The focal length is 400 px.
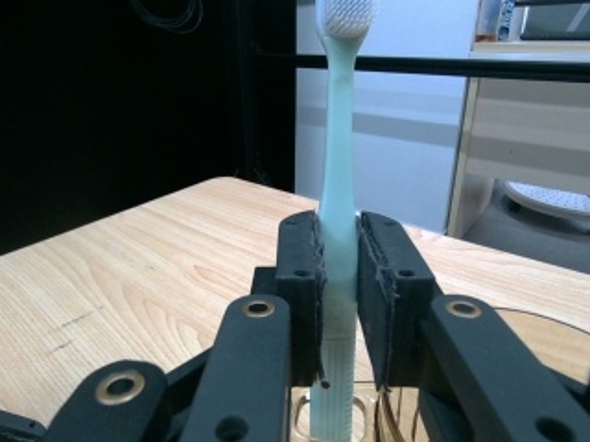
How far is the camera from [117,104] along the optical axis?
1.307 metres

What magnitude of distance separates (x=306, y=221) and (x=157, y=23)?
4.730 feet

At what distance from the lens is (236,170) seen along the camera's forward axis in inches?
61.72

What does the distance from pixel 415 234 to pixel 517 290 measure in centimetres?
11.1

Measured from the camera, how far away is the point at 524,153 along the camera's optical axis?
4.196ft

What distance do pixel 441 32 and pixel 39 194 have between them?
133.7cm

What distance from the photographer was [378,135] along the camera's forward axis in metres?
1.528

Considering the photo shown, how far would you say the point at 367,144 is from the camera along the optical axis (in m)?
1.568

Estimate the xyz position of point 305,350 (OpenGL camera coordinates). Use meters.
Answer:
(0.002, -0.026, -0.079)

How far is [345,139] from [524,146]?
1.399 meters

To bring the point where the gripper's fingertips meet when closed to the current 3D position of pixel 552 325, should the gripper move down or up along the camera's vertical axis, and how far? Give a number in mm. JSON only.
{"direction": "down", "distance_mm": 24}

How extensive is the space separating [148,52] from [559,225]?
181.0cm

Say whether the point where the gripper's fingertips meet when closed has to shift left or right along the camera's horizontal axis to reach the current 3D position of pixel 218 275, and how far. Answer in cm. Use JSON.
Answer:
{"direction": "left", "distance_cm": 7.5}

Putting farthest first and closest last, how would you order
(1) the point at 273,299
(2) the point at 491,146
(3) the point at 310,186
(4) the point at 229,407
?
1. (3) the point at 310,186
2. (2) the point at 491,146
3. (1) the point at 273,299
4. (4) the point at 229,407

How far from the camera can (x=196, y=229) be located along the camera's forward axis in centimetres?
42.0

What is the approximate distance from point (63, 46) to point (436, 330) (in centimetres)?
138.0

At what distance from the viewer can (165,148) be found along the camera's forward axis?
1.482 metres

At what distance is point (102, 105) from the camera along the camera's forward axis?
1.277m

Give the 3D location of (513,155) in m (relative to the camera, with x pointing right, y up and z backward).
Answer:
(0.720, 0.216, -1.301)

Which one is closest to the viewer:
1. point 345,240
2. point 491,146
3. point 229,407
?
point 229,407

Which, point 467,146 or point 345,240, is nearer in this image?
point 345,240

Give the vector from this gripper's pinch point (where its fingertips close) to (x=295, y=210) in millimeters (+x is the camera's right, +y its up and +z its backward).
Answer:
(-9, 18, -346)

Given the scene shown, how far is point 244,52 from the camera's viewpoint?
1.379 m

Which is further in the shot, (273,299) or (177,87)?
(177,87)

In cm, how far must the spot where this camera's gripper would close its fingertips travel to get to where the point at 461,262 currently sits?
27.9

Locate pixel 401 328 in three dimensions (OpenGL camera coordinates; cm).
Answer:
(2.0, -2.1, -7.6)

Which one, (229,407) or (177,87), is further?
(177,87)
